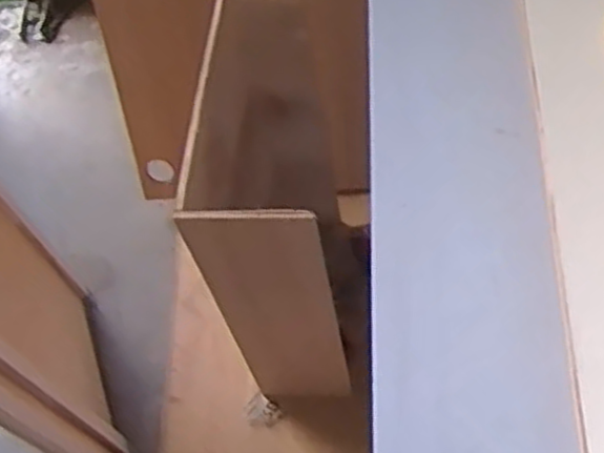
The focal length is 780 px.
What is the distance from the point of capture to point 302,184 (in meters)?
1.48

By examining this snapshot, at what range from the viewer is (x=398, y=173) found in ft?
2.90

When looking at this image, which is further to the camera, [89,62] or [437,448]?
[89,62]

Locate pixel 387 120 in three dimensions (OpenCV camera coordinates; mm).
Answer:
(101, -126, 920)

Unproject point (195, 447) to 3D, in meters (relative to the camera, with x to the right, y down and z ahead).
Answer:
(-0.204, 0.427, 1.517)

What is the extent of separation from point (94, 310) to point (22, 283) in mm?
182

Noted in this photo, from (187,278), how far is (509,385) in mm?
1079

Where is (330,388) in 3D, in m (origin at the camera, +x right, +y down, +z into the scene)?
(0.053, 0.298, 1.429)

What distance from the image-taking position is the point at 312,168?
1461 mm

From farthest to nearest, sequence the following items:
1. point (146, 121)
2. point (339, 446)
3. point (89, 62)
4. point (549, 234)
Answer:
point (89, 62)
point (146, 121)
point (339, 446)
point (549, 234)

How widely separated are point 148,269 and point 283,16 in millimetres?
714

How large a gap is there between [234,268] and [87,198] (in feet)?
3.49

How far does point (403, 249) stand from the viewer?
0.84 metres

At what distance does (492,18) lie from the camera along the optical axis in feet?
3.13

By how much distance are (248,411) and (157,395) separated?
7.43 inches

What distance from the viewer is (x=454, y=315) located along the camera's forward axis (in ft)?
2.62

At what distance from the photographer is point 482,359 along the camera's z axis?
2.527ft

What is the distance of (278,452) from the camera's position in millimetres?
1482

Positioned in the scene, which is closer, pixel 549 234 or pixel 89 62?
pixel 549 234

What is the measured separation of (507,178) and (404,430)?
307 millimetres

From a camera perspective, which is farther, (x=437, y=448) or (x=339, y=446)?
(x=339, y=446)

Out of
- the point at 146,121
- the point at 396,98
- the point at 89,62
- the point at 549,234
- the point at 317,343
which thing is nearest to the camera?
the point at 549,234

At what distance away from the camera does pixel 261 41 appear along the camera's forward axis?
1.30 meters
